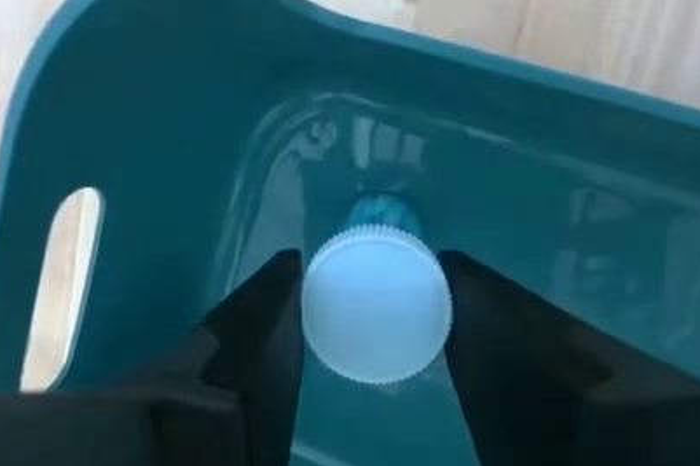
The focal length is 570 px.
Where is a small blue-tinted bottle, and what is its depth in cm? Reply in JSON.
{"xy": [374, 304], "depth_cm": 9.5}
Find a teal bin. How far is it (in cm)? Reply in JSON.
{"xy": [161, 68], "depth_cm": 10.7}
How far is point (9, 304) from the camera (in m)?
0.102
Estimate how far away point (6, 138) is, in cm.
9.1
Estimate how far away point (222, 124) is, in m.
0.145
